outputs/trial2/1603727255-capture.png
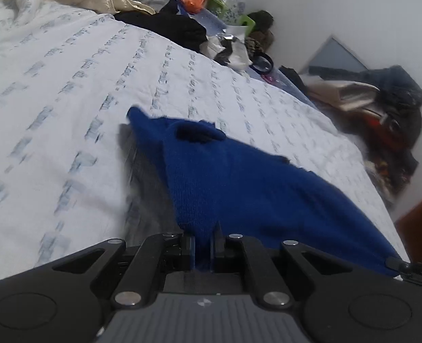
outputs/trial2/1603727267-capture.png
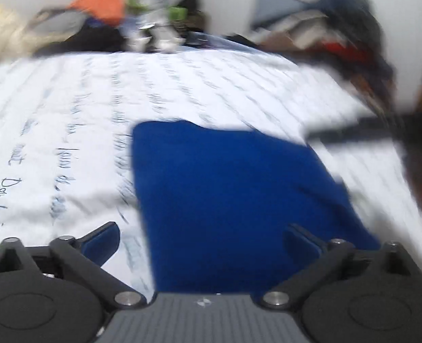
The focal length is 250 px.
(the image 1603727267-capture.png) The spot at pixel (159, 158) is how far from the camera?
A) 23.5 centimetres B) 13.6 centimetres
A
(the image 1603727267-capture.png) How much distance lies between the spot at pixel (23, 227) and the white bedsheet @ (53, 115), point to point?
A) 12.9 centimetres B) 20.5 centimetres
B
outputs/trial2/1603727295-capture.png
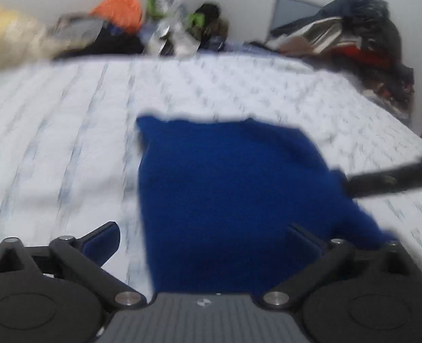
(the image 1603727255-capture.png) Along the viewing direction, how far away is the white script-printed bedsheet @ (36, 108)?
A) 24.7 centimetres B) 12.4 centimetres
A
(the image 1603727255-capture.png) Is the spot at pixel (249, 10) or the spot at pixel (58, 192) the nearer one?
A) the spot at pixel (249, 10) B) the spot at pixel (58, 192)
B
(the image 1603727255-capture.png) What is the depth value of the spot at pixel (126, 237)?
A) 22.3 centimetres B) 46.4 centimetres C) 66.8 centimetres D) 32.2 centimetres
A
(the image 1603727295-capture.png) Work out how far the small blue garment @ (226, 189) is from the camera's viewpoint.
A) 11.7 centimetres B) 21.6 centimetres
B
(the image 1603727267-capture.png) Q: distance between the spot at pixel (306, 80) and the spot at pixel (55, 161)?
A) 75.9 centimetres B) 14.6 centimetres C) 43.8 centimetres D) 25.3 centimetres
A
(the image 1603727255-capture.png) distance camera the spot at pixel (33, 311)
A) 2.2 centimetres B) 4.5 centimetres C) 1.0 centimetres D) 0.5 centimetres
B
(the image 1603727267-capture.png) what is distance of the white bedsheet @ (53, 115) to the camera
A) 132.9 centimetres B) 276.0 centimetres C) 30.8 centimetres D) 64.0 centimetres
C
